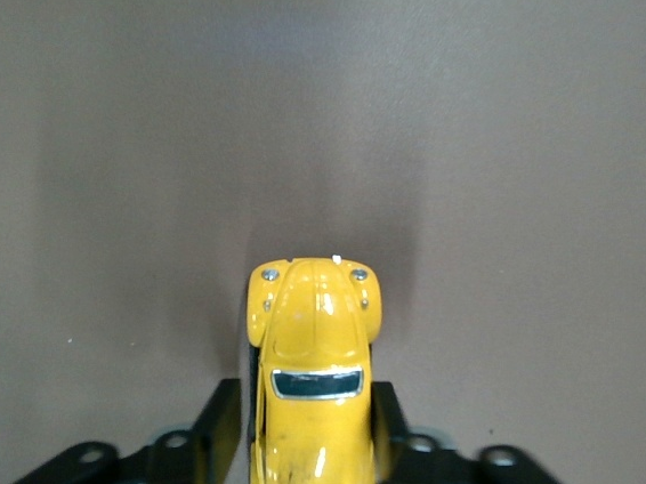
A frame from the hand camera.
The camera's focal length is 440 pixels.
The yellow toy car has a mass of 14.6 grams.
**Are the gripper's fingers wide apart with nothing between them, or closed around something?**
Closed around something

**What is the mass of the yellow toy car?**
The yellow toy car has a mass of 14.6 grams.

**Which object, the surface at <413, 451> or the surface at <164, 166>, has more distance to the camera?**
The surface at <164, 166>

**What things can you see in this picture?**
A yellow toy car, a pair of black gripper fingers and a plain grey surface.

**How far from the camera would you say the surface at <104, 397> is?**
Approx. 0.165 m

**Find the depth of the car near <312, 357>.**
Approx. 0.131 m

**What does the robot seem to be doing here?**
Gripping a toy car

